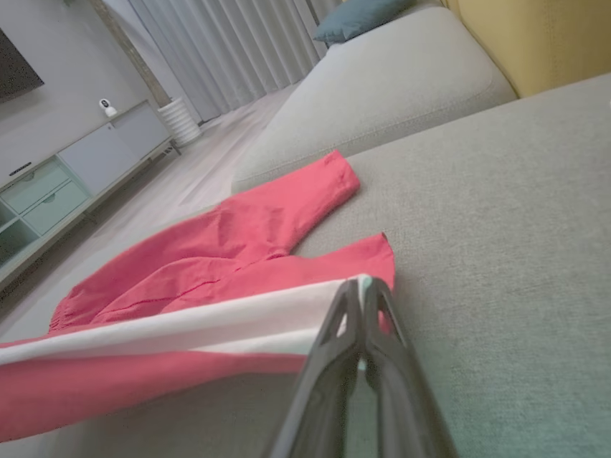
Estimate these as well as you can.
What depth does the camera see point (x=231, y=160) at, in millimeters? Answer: Depth: 2330 millimeters.
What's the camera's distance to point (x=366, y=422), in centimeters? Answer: The depth is 15 centimeters.
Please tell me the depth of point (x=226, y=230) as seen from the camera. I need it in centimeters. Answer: I'd say 34 centimeters.
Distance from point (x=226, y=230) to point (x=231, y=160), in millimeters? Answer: My estimate is 2064 millimeters.
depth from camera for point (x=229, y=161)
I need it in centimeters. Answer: Point (x=229, y=161) sits about 235 centimeters away.
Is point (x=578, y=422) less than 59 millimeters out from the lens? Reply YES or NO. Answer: NO
